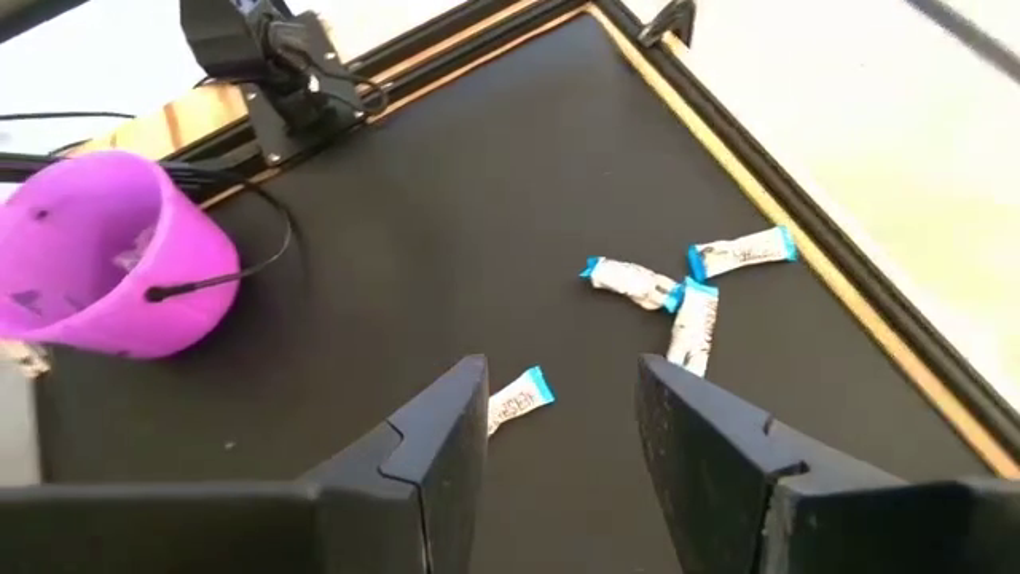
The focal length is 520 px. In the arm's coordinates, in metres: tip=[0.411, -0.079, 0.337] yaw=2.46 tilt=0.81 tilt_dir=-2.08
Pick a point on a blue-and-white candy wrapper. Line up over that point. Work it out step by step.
Blue-and-white candy wrapper: at (767, 246)
Spot straight below the gripper: (610, 488)
Gap right in the picture ≈ 0.153 m
Gap up in the picture ≈ 0.200 m
Picture right, in the arm's axes = (cos(yaw), sin(yaw)) = (cos(2.46), sin(2.46)) = (-0.777, 0.630)
Picture up, in the arm's axes = (-sin(yaw), cos(yaw)) = (-0.630, -0.777)
Move = gap right × picture right + gap up × picture up = 0.153 × (-0.777, 0.630) + 0.200 × (-0.630, -0.777) = (-0.245, -0.059) m
New position = tip + move = (0.411, -0.079) + (-0.245, -0.059) = (0.166, -0.138) m
Length of the move = √((-0.245)² + (-0.059)²) = 0.252 m
Already lined up (within 0.02 m)? 0.252 ≥ 0.02, so no
